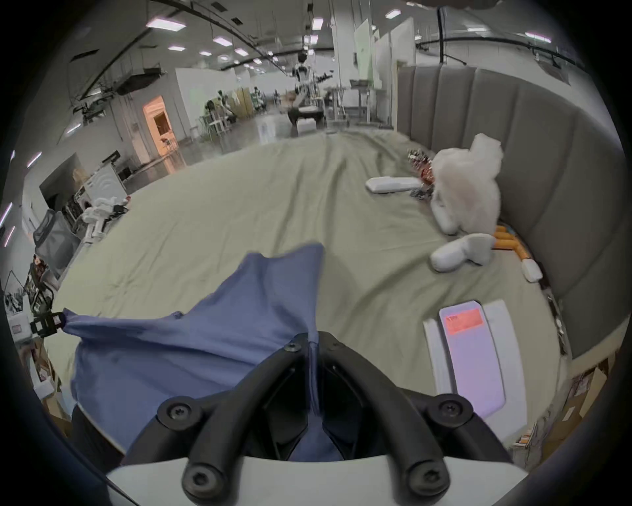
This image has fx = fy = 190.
For the spot at pixel (353,286) and the spot at pixel (238,364), how much farther from the camera is the first?
A. 3.4 inches
B. 2.4 inches
-> A
For the spot at pixel (206,213) and the spot at pixel (351,311), how much farther from the camera is the first?
A. 37.0 inches
B. 17.1 inches
C. 7.9 inches
D. 3.7 inches
-> C
For the spot at pixel (227,183) and the spot at pixel (345,221), how much farther from the camera is the first?
A. 18.5 inches
B. 11.8 inches
C. 7.5 inches
-> C
I'm wondering how far the spot at pixel (238,364) is from the spot at pixel (206,213).
A. 31.2 inches
B. 15.9 inches
C. 22.2 inches
-> B
